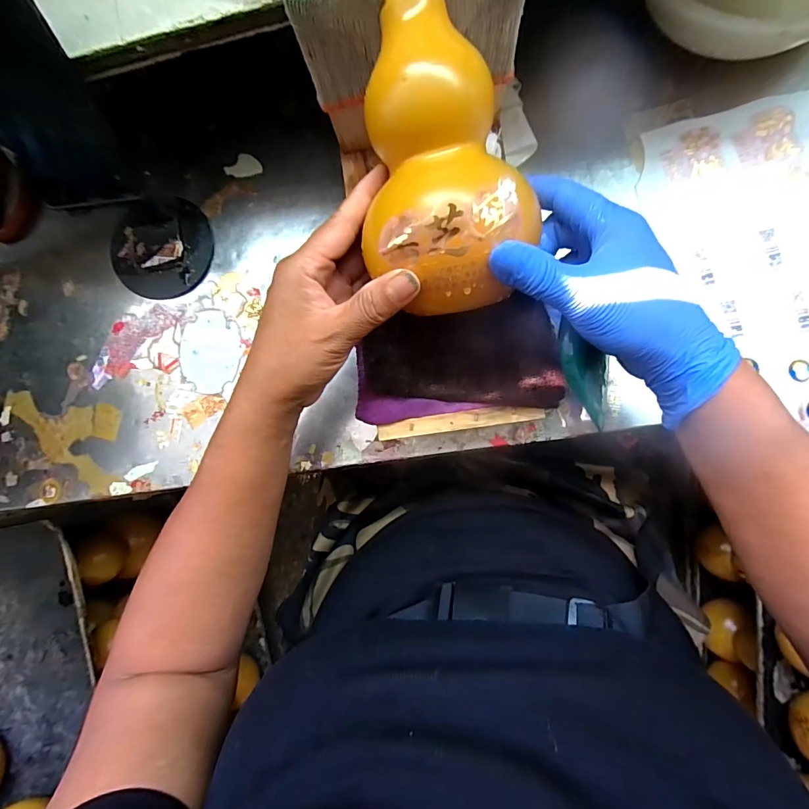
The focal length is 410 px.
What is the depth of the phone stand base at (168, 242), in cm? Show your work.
Endpoints: (110, 248), (215, 248)
Actual span: about 9.2 cm
Span in the image = 215 - 110 = 105 px
Depth = focal length * actual span / span in the image = 410 * 9.2 / 105 = 35.9 cm
